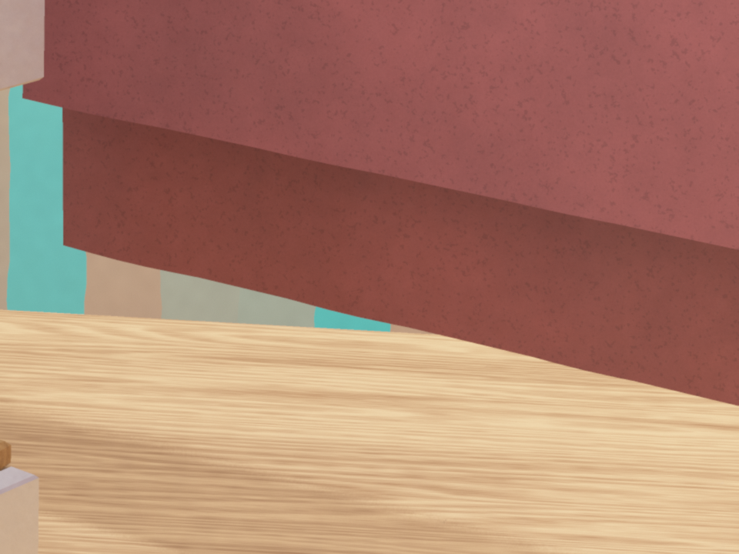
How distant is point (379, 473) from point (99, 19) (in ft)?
0.95

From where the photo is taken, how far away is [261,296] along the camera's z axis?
5.353 feet

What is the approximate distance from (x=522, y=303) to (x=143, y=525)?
0.793 feet

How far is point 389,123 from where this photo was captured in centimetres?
98.0

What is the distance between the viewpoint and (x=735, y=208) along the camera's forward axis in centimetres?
92.6

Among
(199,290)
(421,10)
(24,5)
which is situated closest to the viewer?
(24,5)

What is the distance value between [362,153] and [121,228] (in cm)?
13.0

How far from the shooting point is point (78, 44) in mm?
1034

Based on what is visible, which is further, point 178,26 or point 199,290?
point 199,290

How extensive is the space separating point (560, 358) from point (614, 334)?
0.078 ft

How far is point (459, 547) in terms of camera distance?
1.17 metres

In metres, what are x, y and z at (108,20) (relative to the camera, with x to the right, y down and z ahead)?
(-0.092, -0.091, 1.025)

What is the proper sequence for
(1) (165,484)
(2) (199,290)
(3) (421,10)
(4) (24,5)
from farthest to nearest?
(2) (199,290) → (1) (165,484) → (3) (421,10) → (4) (24,5)

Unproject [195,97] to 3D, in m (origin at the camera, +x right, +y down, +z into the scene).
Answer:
(-0.061, -0.063, 1.016)

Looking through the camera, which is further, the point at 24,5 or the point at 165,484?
the point at 165,484

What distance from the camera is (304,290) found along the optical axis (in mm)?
1047

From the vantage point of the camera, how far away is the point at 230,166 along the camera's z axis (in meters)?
1.05

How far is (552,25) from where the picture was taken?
94.1 centimetres

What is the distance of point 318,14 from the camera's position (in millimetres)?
983

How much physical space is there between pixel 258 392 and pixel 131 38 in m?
0.33

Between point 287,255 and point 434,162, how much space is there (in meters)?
0.09

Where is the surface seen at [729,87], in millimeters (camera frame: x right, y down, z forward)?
(114, -60, 916)
